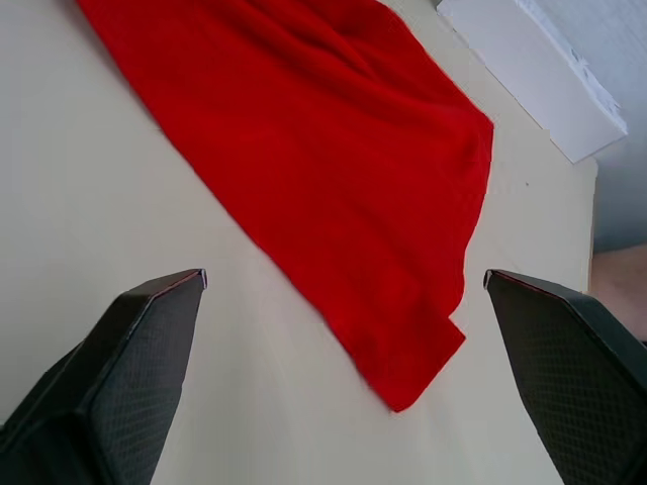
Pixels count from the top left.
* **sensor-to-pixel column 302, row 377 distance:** 143 millimeters
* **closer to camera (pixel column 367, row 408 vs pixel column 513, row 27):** Pixel column 367, row 408
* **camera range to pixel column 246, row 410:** 125 millimeters
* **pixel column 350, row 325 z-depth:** 167 millimeters
